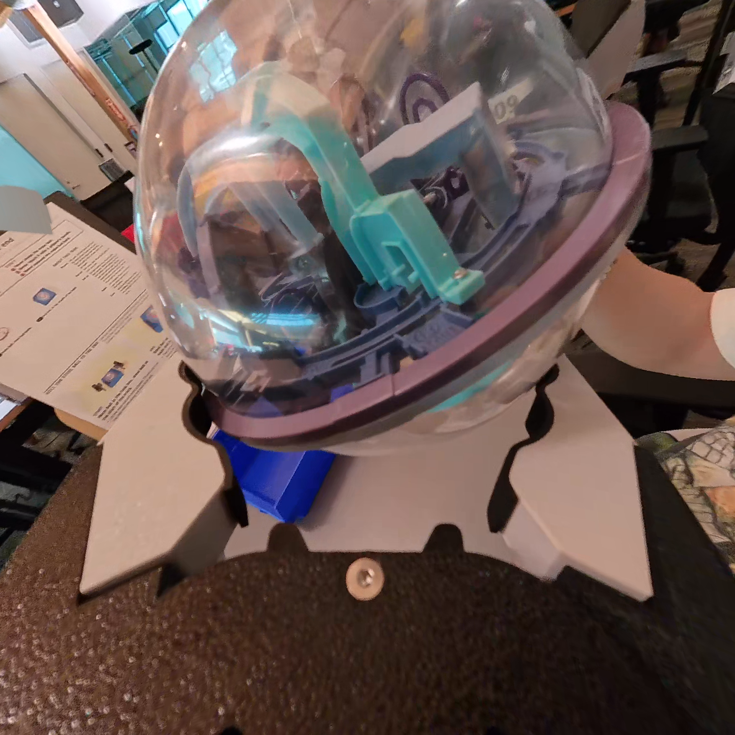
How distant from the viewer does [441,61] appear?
75 millimetres

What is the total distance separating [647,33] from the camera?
82.01 inches

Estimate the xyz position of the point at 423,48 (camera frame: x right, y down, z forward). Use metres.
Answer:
(0.014, -0.078, 0.075)

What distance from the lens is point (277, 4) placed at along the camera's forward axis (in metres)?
0.08

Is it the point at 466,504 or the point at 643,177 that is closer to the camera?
the point at 643,177

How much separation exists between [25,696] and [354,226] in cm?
9.9

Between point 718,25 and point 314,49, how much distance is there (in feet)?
5.90

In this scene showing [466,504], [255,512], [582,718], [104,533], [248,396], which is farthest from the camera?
[255,512]

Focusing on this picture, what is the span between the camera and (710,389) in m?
0.46

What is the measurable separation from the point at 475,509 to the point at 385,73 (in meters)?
0.48

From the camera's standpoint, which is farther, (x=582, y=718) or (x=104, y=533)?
(x=104, y=533)

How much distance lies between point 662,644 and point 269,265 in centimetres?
10.3

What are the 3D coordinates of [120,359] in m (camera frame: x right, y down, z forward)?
(-0.427, -0.014, 0.532)

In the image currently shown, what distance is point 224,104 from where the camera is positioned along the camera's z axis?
0.256 ft

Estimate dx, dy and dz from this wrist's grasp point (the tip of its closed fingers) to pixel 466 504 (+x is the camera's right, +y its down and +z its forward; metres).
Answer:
(0.145, 0.215, 0.298)

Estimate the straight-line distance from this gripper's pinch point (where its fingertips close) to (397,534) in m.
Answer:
0.41

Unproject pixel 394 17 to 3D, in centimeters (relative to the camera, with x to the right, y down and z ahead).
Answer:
(0.7, -8.6, 7.6)

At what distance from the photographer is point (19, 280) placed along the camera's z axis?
0.49 metres

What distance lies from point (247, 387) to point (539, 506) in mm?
76

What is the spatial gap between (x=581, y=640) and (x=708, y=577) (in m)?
0.03

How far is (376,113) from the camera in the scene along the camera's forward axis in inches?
2.88

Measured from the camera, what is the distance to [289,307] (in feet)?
0.26

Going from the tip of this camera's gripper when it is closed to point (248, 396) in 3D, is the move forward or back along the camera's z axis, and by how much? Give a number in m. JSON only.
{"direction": "back", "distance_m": 0.068}

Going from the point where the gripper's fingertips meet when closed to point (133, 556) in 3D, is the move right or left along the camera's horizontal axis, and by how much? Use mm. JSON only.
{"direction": "left", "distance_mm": 43}

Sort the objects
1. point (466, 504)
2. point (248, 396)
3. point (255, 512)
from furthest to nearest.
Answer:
point (255, 512)
point (466, 504)
point (248, 396)

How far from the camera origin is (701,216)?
34.27 inches

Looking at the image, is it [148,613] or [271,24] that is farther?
[271,24]
